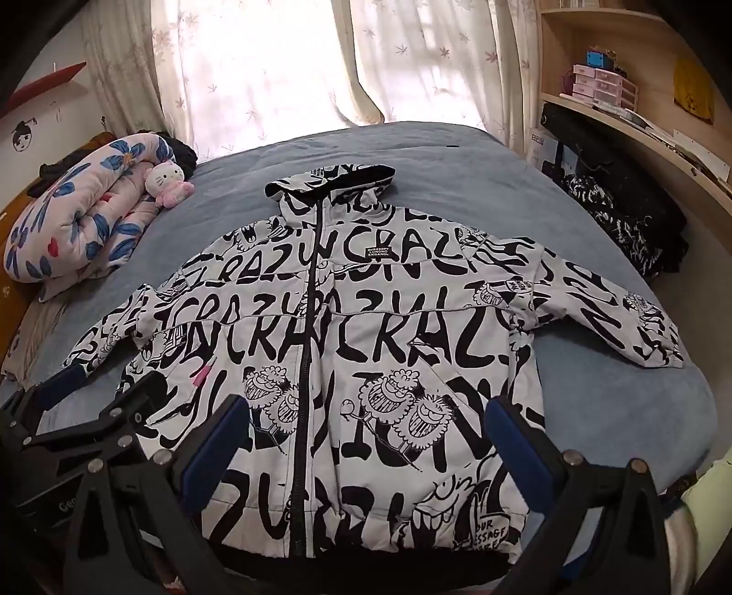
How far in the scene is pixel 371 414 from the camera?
0.263m

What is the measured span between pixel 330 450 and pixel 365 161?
0.787 m

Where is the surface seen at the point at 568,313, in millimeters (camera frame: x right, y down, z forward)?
(244, -3, 276)

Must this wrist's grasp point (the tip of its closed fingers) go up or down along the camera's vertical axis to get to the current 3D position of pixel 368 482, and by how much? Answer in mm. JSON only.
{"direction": "down", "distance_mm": 100}

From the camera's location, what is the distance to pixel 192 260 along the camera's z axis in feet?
1.749

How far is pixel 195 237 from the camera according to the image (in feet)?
2.024

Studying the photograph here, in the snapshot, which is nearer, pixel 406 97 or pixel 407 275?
pixel 407 275

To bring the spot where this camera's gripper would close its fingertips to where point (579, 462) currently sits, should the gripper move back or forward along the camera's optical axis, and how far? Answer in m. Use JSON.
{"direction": "back", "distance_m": 0.074}

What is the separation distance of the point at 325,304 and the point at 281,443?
20.6 centimetres

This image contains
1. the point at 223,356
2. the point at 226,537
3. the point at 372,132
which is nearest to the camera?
the point at 226,537

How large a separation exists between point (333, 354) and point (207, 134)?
139.2 centimetres

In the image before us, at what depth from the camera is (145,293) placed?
452mm

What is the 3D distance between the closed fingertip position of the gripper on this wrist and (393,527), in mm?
142

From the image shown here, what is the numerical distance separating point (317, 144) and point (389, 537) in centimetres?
118.7

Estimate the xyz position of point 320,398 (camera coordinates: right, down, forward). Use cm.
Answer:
(-5.0, 9.0, 29.3)

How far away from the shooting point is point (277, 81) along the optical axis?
0.905 metres

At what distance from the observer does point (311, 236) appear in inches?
20.71

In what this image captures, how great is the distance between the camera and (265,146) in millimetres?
1089

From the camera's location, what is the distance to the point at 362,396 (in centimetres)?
27.6

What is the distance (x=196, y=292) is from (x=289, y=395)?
29.5 centimetres

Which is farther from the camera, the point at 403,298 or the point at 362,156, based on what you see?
the point at 362,156

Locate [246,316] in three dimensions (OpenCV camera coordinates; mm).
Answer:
(-185, 2, 408)

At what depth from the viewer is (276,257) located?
1.636ft

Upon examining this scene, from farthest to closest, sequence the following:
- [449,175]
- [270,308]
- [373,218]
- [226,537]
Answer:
[449,175] > [373,218] > [270,308] > [226,537]

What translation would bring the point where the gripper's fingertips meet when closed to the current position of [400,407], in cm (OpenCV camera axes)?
(3.4, 5.7, 14.4)

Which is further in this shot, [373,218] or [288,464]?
[373,218]

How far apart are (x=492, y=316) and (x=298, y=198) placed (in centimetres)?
48.2
